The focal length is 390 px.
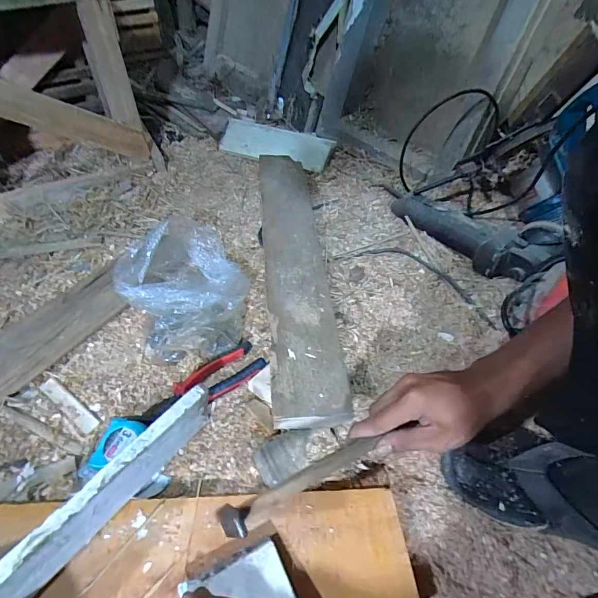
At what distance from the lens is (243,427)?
47.2cm

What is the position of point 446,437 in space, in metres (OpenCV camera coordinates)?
(0.139, 0.130, 0.367)

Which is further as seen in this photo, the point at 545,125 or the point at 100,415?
the point at 545,125

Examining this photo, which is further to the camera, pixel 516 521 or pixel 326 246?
pixel 326 246

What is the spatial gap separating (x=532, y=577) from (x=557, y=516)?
67mm

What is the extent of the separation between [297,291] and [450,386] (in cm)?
27.4

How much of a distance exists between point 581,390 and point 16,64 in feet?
3.447

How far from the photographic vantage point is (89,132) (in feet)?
2.377

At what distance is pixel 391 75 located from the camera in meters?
0.879

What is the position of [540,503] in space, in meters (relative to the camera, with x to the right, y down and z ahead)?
(0.259, 0.219, 0.418)

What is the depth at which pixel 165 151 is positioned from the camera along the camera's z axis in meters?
0.873

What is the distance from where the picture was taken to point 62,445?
0.469 metres

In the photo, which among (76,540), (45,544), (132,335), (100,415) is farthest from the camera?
(132,335)

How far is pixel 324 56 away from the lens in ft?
2.987

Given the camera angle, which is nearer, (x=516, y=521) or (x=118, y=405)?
(x=516, y=521)

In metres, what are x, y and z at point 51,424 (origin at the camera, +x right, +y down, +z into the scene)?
(-0.309, 0.157, 0.486)

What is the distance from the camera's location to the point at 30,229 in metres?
0.706

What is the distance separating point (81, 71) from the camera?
0.865m

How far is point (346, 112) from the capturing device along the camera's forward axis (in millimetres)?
898

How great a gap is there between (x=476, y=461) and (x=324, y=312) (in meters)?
0.266

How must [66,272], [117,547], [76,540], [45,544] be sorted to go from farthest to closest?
1. [66,272]
2. [117,547]
3. [76,540]
4. [45,544]

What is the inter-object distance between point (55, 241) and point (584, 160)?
75.3 cm

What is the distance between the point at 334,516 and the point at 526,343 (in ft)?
0.858
